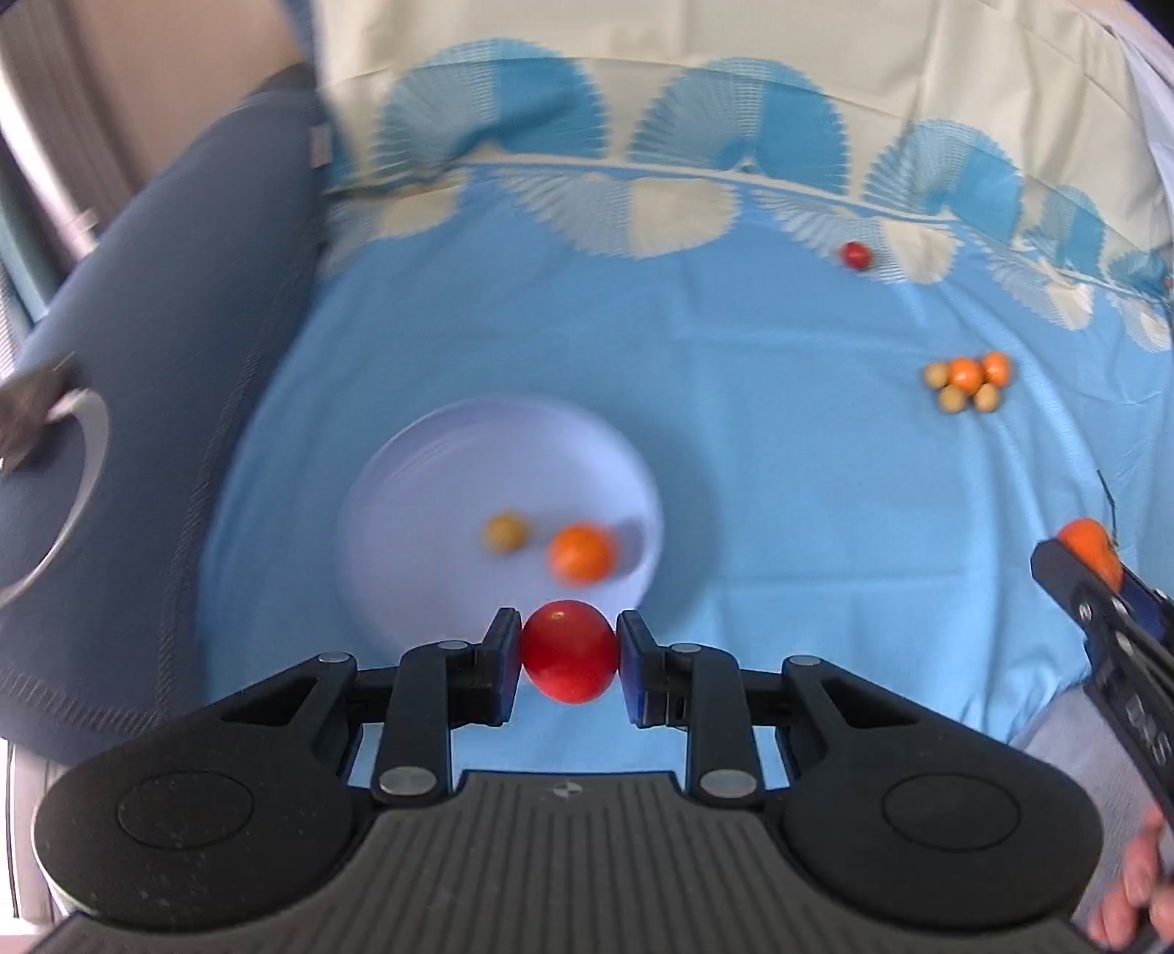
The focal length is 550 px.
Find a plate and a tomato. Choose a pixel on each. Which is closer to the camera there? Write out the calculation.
Plate: at (417, 574), depth ~ 33.4 cm
Tomato: at (569, 647), depth ~ 12.8 cm
Depths: 12.8 < 33.4
Closer to the camera: tomato
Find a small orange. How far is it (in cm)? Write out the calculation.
Position in the image: (580, 551)
Edge pixels: (548, 554), (615, 554)
Apparent size = 615 - 548 = 67 px
Actual size ~ 4.0 cm
Distance from the camera = focal length * actual size / apparent size = 550 * 4.0 / 67 = 32.8 cm
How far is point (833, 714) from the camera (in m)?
0.073
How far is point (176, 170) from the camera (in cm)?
36.6
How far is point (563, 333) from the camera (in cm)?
44.6
